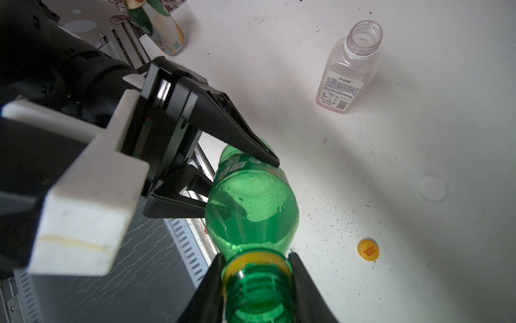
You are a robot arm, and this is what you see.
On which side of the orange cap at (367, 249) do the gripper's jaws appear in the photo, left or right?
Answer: Left.
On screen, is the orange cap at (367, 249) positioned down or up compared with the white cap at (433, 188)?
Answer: Down.
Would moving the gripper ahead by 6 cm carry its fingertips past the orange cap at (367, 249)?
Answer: No.
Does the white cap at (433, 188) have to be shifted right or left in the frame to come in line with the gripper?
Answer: Left.
